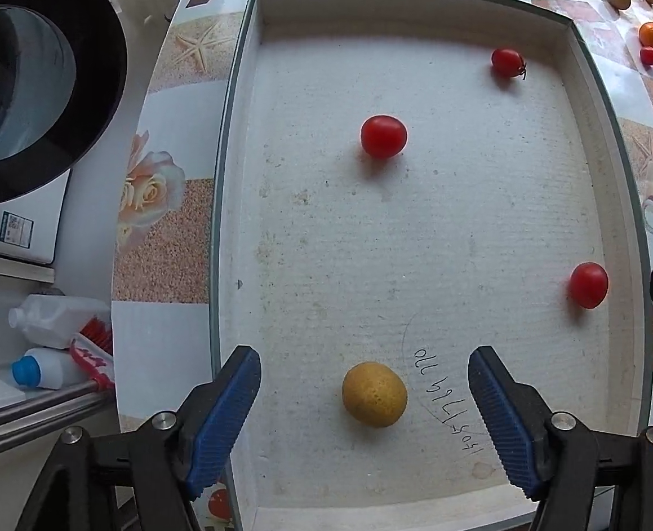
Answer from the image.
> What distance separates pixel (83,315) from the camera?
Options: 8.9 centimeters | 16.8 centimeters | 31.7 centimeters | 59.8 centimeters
59.8 centimeters
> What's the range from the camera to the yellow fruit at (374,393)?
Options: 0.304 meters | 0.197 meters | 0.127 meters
0.127 meters
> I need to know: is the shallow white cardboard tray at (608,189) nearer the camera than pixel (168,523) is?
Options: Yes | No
No
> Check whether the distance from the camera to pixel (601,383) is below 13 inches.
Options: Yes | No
Yes
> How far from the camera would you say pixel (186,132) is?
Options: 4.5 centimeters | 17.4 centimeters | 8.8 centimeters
17.4 centimeters
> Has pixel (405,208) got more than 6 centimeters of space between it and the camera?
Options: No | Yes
Yes
